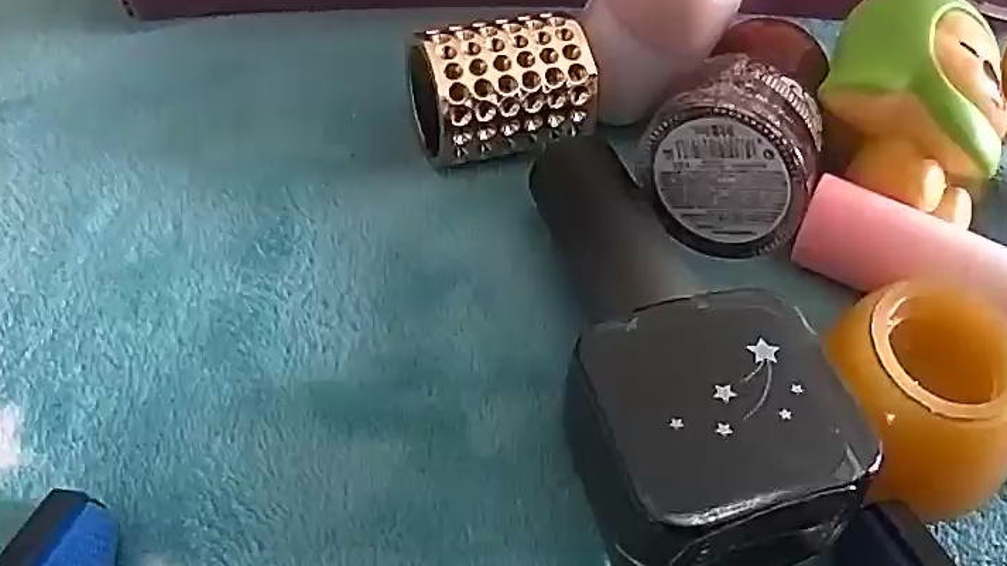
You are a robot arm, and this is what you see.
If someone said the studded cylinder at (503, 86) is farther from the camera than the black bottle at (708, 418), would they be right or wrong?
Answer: right
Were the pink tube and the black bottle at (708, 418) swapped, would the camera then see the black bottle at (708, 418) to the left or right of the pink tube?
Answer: right
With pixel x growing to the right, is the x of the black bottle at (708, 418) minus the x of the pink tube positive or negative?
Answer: negative
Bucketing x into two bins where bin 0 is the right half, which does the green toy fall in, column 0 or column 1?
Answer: column 0
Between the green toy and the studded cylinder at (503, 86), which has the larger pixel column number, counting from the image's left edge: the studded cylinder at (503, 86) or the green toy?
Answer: the green toy
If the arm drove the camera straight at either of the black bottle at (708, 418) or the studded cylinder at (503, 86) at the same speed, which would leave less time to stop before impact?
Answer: the black bottle
